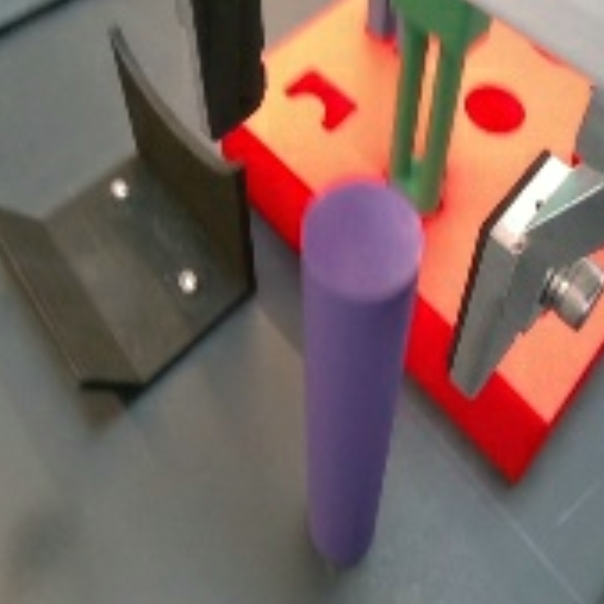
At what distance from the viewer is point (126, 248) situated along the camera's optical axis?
0.339 meters

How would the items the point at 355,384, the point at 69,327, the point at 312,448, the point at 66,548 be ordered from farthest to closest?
1. the point at 69,327
2. the point at 66,548
3. the point at 312,448
4. the point at 355,384

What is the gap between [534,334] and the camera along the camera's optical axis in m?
0.253

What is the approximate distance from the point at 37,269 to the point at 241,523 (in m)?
0.152

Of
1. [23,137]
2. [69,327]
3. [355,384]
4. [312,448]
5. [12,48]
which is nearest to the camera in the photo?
[355,384]

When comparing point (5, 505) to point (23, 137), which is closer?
point (5, 505)

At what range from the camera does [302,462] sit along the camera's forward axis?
0.280 metres

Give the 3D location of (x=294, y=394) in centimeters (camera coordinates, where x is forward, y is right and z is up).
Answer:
(29.8, -0.4, -3.7)

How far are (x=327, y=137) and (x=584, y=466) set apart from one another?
0.189m

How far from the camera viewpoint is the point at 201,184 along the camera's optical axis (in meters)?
0.309

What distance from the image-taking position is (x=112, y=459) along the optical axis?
0.926ft

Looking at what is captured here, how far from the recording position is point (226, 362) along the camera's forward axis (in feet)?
1.011

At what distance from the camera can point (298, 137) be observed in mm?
316

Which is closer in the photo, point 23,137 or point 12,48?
point 23,137

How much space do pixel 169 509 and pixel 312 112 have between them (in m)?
0.182

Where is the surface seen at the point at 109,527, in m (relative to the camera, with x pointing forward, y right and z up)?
(0.266, -0.093, -0.081)

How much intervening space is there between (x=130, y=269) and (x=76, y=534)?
0.386 ft

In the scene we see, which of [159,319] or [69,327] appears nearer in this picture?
[69,327]

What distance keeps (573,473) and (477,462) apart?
0.048 metres

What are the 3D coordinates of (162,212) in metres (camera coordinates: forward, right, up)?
(0.351, -0.087, 0.042)

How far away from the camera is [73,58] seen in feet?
1.438

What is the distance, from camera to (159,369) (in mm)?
300

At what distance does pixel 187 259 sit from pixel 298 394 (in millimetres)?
94
